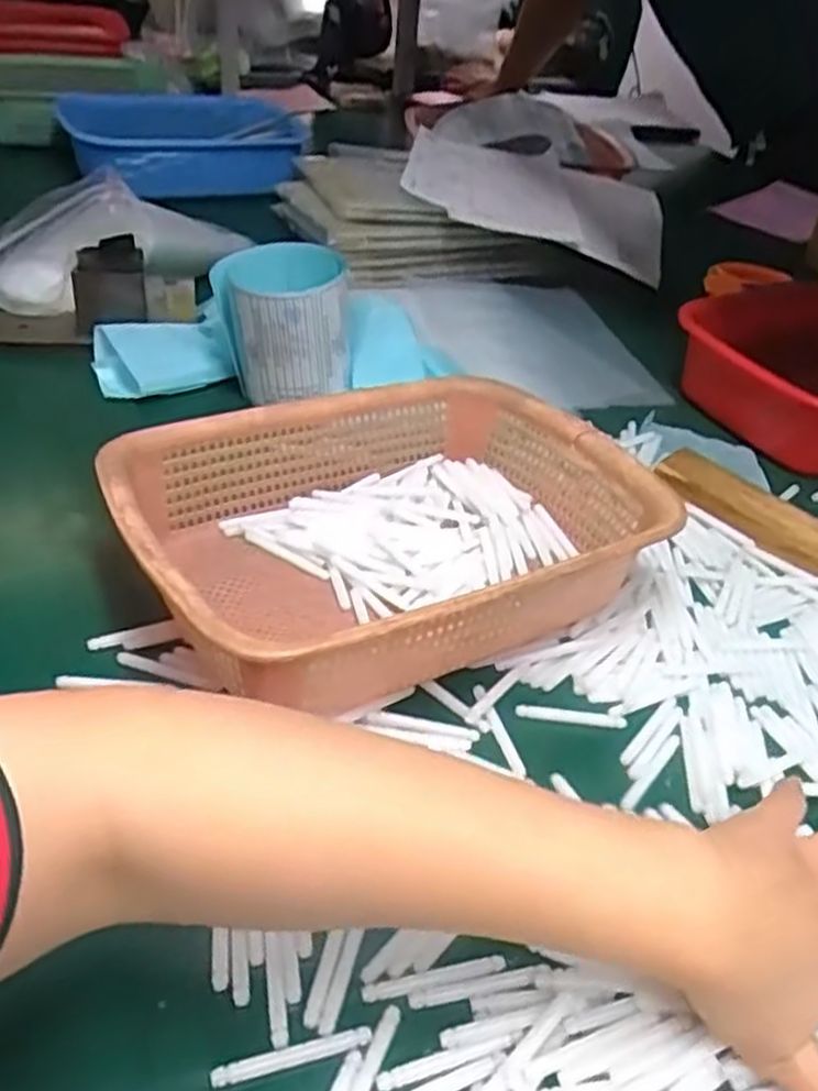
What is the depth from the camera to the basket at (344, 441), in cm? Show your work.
Opposite edges: (157, 593), (679, 497)
Physical size across the line of sight: about 30.9 cm
Size in the image = sqrt((679 - 157)^2 + (593 - 497)^2) = 531 px
Focal length: about 860 px
Distance = focal length * physical size / size in the image = 860 * 30.9 / 531 = 50.0 cm
